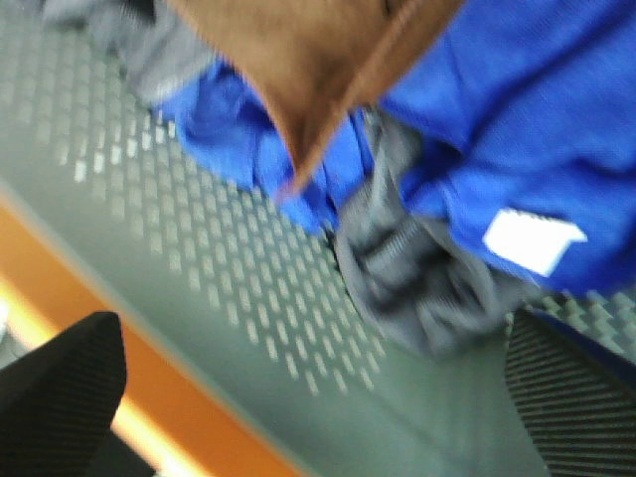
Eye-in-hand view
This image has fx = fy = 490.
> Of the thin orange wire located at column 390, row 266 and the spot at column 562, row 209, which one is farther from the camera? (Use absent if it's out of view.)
absent
> Work out how far the spot at column 543, row 260 is from the camera's viewpoint. A rough figure will do.
Roughly 214 millimeters.
> Is there a grey cloth in this image? Yes or no?
Yes.
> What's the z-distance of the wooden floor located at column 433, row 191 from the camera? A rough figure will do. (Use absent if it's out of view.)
absent
> Point to a blue cloth. (Use absent if it's out of view.)
column 516, row 119
> Please estimate how far the spot at column 634, row 146 lies from the spot at column 490, row 41. A rough figure will do.
Roughly 68 millimeters.
